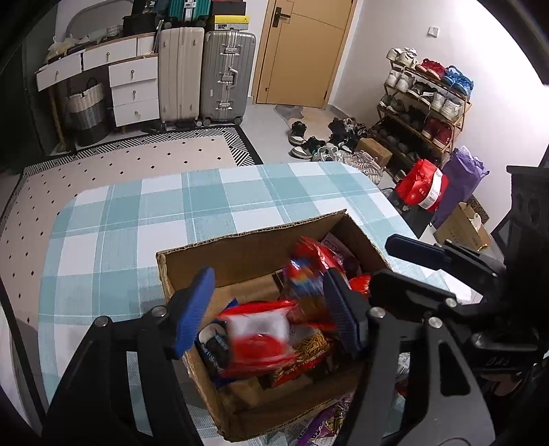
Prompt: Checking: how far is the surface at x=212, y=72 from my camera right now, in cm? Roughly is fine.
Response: 138 cm.

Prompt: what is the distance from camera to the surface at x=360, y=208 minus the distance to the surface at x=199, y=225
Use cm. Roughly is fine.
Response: By about 10 cm.

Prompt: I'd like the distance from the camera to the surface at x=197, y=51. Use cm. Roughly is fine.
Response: About 119 cm.

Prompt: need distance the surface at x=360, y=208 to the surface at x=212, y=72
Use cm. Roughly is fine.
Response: It's about 161 cm.

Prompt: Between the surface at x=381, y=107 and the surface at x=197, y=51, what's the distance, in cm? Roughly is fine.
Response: approx 166 cm

